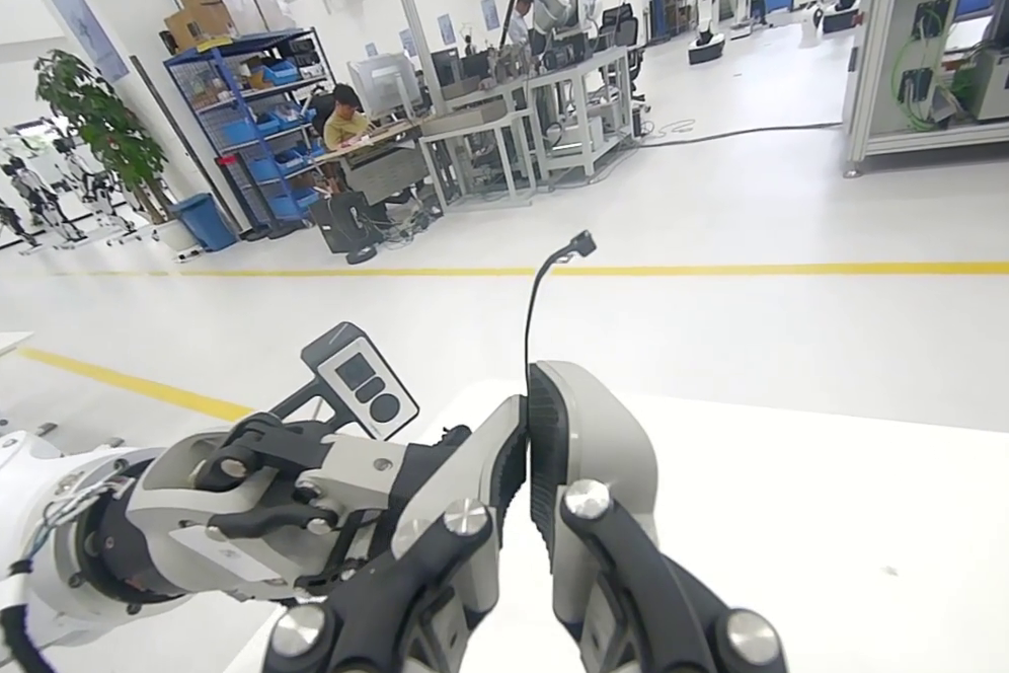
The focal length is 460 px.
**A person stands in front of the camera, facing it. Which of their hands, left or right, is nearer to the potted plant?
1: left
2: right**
2

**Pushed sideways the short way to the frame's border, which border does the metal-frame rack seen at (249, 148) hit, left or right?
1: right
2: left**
2

